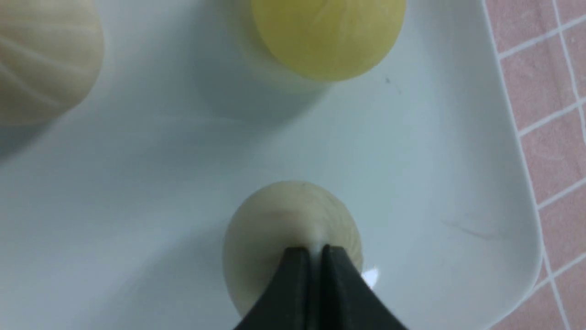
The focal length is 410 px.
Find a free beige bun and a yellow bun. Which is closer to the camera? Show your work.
Free beige bun: at (41, 60), depth ≈ 10.4 cm
Yellow bun: at (327, 36), depth ≈ 13.4 cm
Depths: 10.4 < 13.4
Closer: free beige bun
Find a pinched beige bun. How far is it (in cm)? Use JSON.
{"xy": [293, 215], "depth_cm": 12.3}
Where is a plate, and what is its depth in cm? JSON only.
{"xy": [458, 192], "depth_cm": 19.5}
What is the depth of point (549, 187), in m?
0.223
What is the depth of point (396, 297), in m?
0.187
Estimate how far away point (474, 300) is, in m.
0.200
